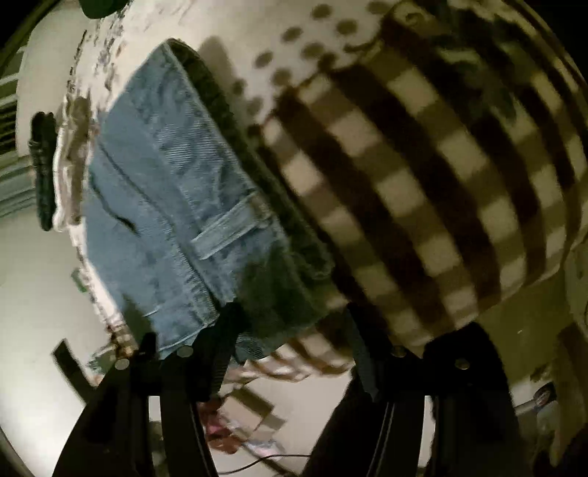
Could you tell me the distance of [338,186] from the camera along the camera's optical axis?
9.0cm

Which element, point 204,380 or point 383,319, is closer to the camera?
point 204,380

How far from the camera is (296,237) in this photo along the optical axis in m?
0.105

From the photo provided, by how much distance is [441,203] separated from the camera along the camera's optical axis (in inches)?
2.90

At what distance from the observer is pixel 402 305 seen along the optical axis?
9.4 centimetres

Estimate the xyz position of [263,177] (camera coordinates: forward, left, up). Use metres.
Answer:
(0.103, 0.015, 0.033)

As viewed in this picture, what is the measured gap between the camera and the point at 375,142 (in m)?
0.078

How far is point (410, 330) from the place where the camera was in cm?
9.6

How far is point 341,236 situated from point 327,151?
1.45 inches

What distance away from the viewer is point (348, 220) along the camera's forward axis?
0.094 meters

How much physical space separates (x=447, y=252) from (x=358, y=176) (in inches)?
1.94

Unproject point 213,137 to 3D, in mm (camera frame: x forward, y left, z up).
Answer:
(101, 41, 56)

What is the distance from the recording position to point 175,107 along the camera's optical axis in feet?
0.325

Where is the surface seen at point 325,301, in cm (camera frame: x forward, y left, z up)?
(11.0, -1.6, -2.7)

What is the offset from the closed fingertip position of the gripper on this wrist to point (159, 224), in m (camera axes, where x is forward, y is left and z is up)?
(0.000, 0.090, 0.052)

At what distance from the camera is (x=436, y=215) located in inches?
3.00

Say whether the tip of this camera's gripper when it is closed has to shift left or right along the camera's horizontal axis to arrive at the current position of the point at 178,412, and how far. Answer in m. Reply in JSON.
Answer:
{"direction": "left", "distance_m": 0.036}

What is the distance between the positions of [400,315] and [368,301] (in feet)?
0.059

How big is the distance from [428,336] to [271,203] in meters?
0.101

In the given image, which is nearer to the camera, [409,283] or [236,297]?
[409,283]

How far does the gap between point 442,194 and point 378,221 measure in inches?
1.16

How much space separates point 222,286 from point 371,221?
88mm

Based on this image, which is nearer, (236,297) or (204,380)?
(204,380)

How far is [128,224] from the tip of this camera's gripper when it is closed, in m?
0.141
